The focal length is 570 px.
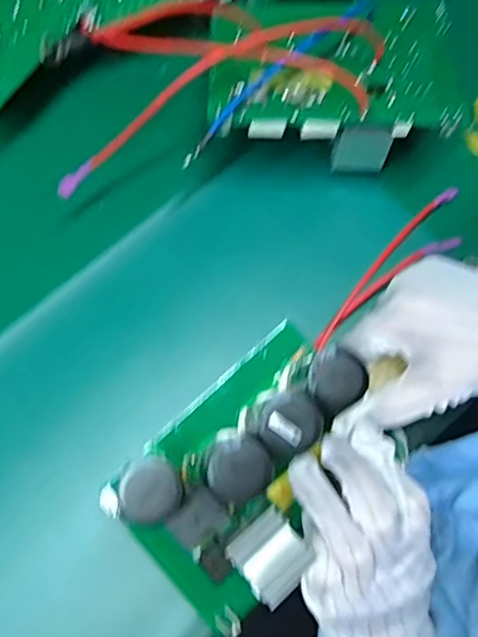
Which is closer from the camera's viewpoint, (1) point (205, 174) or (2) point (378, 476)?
(2) point (378, 476)

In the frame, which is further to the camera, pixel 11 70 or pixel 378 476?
pixel 11 70

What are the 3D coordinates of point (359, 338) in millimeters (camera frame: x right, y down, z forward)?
(67, 12, 328)

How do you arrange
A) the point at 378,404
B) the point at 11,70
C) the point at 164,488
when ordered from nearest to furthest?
the point at 164,488 → the point at 378,404 → the point at 11,70

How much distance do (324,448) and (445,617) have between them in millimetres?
164

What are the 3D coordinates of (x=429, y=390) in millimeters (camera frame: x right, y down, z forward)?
(101, 39, 313)

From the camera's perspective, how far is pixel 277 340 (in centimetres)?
36.6

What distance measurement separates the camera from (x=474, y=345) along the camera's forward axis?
306 millimetres

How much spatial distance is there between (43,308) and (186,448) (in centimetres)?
16.6

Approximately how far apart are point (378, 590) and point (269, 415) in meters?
0.106

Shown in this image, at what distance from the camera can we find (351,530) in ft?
0.960

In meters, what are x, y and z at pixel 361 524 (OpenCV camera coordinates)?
(0.062, 0.106, 0.292)

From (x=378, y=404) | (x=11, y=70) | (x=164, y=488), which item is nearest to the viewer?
(x=164, y=488)

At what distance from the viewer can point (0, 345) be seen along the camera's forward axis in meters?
0.410

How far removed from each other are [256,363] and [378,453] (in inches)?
3.58

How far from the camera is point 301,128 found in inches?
14.54

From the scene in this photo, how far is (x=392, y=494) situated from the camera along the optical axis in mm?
303

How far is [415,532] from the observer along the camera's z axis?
29.9 cm

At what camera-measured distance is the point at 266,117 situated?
1.198ft

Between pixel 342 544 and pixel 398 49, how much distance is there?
31.1cm

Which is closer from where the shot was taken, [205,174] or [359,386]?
[359,386]

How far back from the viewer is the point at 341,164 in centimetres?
41.6

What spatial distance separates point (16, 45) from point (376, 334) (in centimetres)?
30.4
